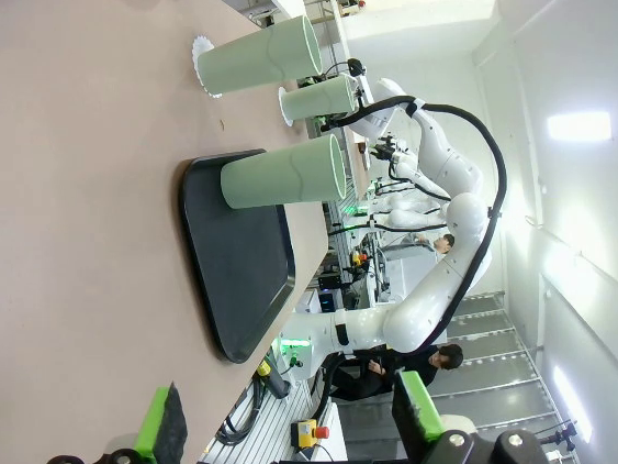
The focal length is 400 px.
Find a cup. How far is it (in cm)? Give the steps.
Location: (304, 170)
Endpoints: (277, 151), (288, 203)
Apparent size = sqrt((288 - 277)**2 + (203 - 151)**2) = 53 px
Physical size ~ 6.8 cm
Depth = focal length * physical size / apparent size = 400 * 6.8 / 53 = 51.3 cm
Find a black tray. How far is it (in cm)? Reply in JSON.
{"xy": [242, 252], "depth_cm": 56.9}
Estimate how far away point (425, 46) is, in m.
4.054
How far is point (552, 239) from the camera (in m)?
3.306
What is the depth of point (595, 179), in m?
2.345
